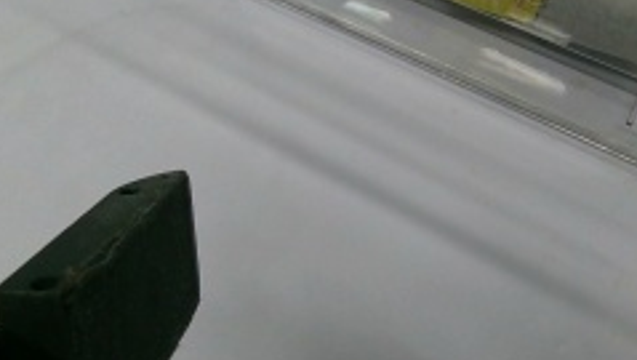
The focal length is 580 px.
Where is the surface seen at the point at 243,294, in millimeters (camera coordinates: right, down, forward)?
(-18, 28, 146)

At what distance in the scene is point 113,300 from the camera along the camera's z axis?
0.072 m

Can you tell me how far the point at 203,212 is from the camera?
0.524 feet

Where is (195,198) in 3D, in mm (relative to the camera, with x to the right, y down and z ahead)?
(-33, 5, 162)

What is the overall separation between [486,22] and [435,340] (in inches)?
4.22

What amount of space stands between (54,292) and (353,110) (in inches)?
4.91

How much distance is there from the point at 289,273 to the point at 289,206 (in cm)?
2.0

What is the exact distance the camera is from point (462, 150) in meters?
0.168

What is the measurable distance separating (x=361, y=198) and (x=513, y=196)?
0.141 feet

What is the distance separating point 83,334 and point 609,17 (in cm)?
15.8

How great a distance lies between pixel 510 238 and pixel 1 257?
5.13 inches

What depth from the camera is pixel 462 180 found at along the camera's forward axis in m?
0.162

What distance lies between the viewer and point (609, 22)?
161 millimetres

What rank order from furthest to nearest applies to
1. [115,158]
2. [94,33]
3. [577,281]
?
[94,33] > [115,158] > [577,281]

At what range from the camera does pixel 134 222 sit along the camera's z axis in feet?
0.259

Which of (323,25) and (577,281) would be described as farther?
(323,25)

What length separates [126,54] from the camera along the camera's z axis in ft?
0.631

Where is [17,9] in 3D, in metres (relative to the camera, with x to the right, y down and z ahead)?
(-0.100, -0.057, 0.205)

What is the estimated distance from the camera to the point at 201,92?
0.602 feet

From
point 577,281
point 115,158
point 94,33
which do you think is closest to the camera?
point 577,281

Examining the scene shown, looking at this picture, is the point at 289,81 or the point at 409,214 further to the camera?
the point at 289,81

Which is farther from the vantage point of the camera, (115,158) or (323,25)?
(323,25)

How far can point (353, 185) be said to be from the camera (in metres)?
0.163
